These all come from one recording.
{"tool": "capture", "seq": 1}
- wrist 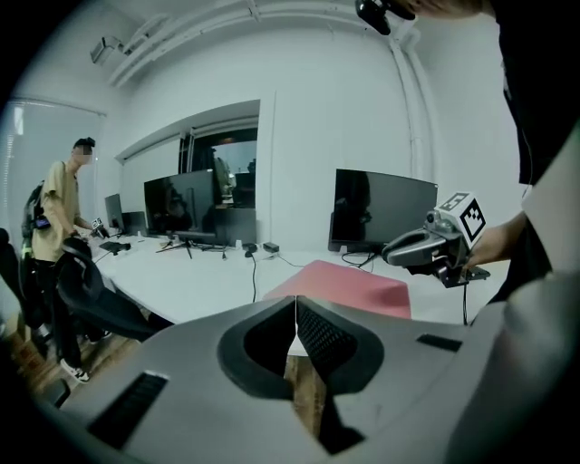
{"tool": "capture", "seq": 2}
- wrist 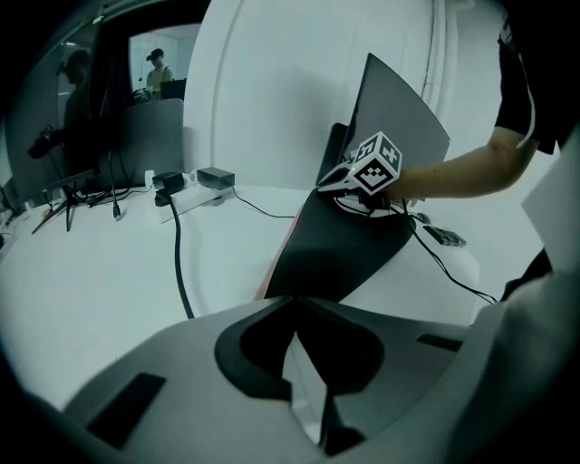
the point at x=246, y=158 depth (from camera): 17.9 in
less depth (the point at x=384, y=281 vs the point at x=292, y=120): The point at x=384, y=281
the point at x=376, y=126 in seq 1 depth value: 29.1 in
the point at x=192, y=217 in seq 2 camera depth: 9.8 in
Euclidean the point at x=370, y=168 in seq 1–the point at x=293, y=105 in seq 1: 26.9 in
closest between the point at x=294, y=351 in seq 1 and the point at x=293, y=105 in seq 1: The point at x=294, y=351 in seq 1
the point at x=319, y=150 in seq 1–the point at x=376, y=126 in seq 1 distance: 18.8 in
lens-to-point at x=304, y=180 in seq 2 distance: 22.7 in
